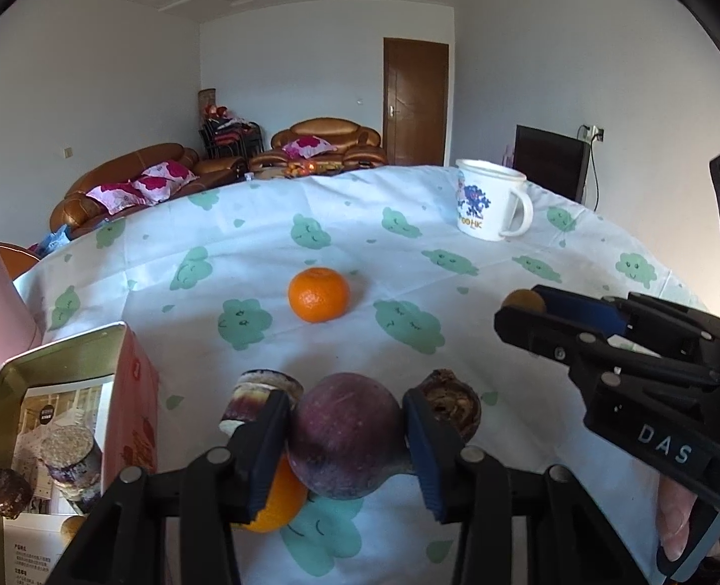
Query: So how far away from us is the orange @ (319, 295) in this picture? Measure in centimeters.
Result: 22.0 cm.
Query: Estimate how far from the lens the dark purple fruit @ (344, 435) is. Measure in centimeters.
Result: 9.0 cm.
Query: How far off is the open pink tin @ (119, 378) from whoever took this picture? Measure in centimeters.
Result: 12.1 cm.
Query: Give the depth of point (547, 449) relative to the camera. Measure in centimeters.
Result: 13.9 cm.
Query: Estimate depth: point (229, 216). Measure in centimeters.
Result: 34.3 cm.
Query: distance the open pink tin @ (119, 378) and the orange @ (319, 295)
Measure in centimeters.
Result: 14.6 cm.
Query: I'd like the distance from the camera to point (319, 143). Measure in centimeters.
Result: 318.5 cm.
